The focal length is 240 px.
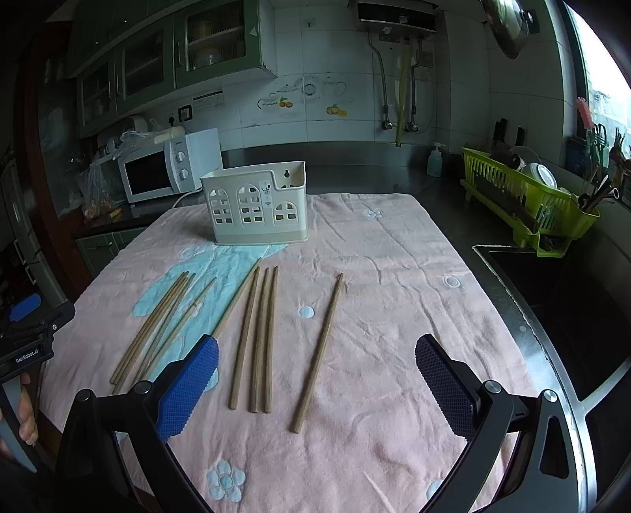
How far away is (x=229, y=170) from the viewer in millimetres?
437

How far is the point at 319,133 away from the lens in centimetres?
105.5

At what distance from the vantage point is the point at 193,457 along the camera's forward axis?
0.510 ft

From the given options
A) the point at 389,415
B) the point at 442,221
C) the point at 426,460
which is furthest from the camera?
the point at 442,221

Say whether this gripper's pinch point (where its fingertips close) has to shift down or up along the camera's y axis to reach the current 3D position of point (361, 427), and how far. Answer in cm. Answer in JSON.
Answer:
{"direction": "down", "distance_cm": 10.9}

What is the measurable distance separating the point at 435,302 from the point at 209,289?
338 mm

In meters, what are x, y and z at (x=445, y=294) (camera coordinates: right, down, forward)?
(0.191, 0.038, 0.317)

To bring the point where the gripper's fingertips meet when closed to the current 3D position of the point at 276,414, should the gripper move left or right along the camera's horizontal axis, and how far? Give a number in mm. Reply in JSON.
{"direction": "left", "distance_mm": 38}

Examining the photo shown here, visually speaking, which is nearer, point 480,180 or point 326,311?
point 326,311

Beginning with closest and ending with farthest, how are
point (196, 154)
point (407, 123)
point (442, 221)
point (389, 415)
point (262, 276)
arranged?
point (389, 415)
point (262, 276)
point (442, 221)
point (196, 154)
point (407, 123)

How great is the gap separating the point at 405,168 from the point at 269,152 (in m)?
0.674

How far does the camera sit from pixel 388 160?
1.090 metres

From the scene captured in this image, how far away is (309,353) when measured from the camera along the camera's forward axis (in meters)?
0.260

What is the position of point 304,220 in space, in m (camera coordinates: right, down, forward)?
(-0.018, -0.089, 0.445)

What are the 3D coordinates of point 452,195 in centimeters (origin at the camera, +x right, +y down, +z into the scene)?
(49.0, -25.8, 73.6)

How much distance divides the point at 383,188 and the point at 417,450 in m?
0.766

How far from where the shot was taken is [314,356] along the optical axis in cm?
25.7

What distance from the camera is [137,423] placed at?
0.149ft

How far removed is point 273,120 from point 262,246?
89.2cm

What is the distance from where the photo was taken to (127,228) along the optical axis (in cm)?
78.6

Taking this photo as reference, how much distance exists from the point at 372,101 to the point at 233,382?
1219 mm

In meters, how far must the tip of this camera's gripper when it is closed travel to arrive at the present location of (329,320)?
0.171

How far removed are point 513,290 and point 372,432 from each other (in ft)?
1.189

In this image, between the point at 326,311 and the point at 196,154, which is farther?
the point at 196,154

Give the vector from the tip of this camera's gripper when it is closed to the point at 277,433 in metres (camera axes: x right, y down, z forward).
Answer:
(-0.035, 0.115, 0.055)

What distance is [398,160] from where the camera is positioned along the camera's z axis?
42.69 inches

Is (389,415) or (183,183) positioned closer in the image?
(389,415)
